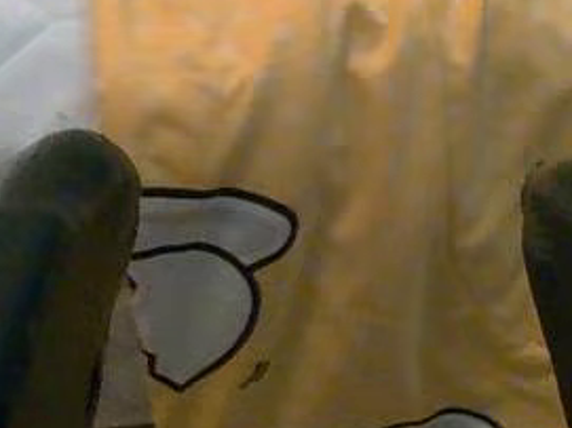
From where the picture was taken, pixel 482,216 is about 0.504 m away.
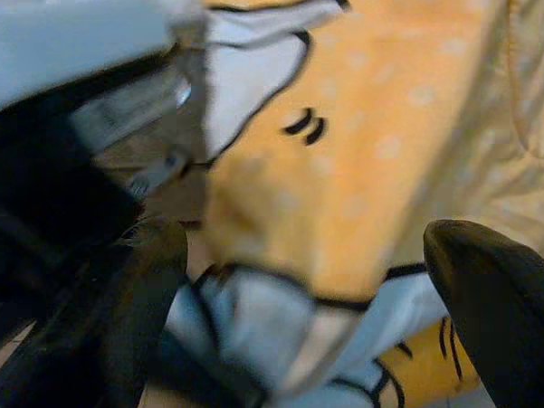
From where the picture was taken, pixel 72,56 is about 0.081 m away.
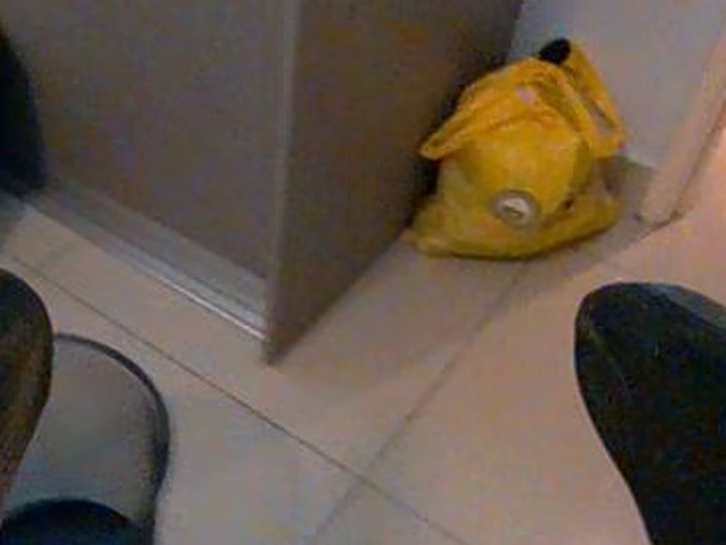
From where the picture was taken, pixel 220,278 is about 1.048 m away.
